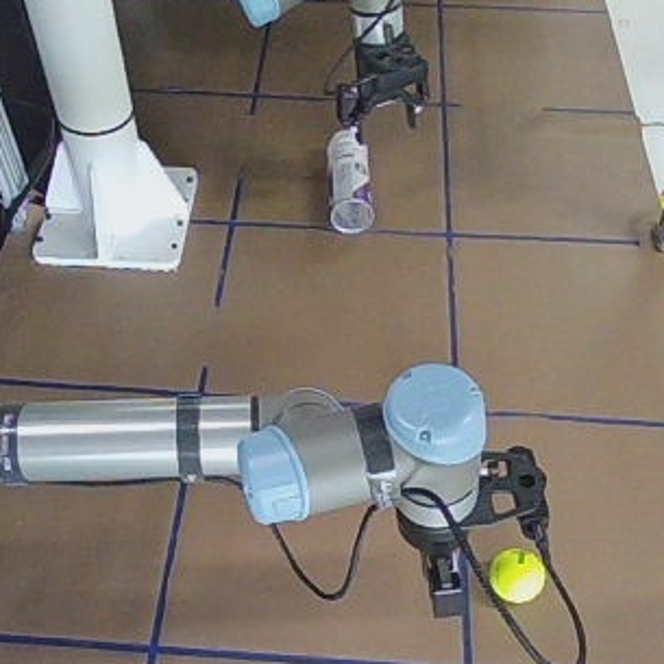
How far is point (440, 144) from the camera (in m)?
1.623
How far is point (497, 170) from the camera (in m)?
1.572
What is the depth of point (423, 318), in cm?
134.8
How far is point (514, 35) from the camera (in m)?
1.861
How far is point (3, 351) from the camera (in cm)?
129.9
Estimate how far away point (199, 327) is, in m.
1.336
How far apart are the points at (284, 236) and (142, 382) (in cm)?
40.0
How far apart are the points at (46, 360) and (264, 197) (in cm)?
52.2
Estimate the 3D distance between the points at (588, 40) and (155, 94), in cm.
100.0
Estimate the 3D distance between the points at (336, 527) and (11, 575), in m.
0.443
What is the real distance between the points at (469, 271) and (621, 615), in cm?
64.3
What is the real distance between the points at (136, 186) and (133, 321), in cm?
24.0
